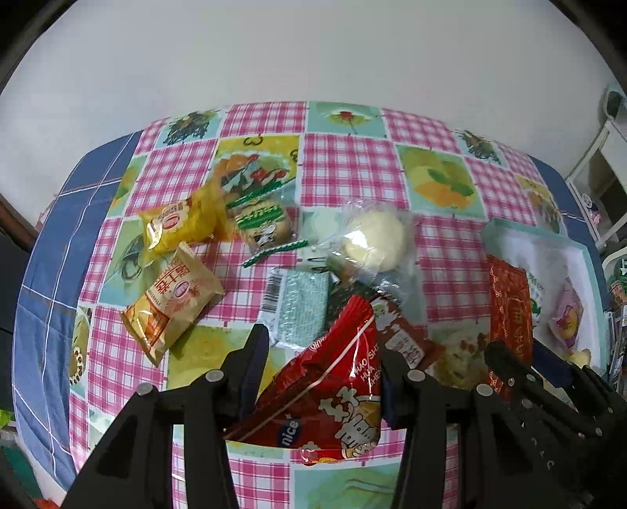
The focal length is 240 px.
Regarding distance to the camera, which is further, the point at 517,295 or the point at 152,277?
the point at 152,277

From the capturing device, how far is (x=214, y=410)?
0.197 feet

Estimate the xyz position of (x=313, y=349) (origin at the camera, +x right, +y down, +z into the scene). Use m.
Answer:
(0.000, 0.029, 0.082)

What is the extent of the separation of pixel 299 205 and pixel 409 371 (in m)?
0.212

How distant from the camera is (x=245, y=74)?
275mm

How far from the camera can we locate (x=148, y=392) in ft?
0.202

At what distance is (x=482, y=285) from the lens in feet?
0.720

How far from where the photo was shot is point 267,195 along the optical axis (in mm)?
232

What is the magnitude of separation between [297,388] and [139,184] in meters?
0.359

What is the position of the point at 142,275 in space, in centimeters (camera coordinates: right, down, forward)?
(-18.9, 0.8, 22.1)

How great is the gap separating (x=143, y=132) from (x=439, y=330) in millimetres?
535

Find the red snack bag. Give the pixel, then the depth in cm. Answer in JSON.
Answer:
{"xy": [333, 392], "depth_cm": 7.7}

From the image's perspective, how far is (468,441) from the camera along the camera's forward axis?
0.159 feet

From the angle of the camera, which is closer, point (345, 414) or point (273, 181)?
point (345, 414)

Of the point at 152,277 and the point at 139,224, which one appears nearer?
the point at 152,277

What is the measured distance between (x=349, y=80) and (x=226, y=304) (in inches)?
14.31

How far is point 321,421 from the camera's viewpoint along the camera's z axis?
0.072 m

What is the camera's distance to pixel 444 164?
0.283 meters
